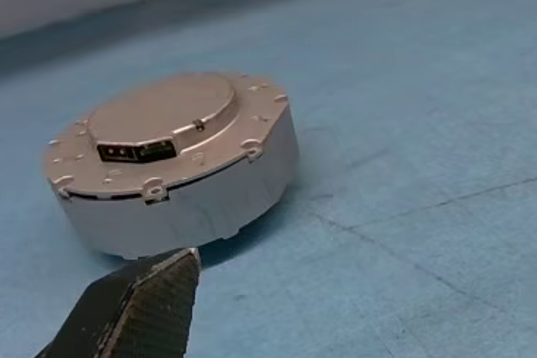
Is the squat round silver motor housing's width bigger than 6 cm? True or false? true
At what distance from the camera does the squat round silver motor housing appear, in cm? 22.1 cm
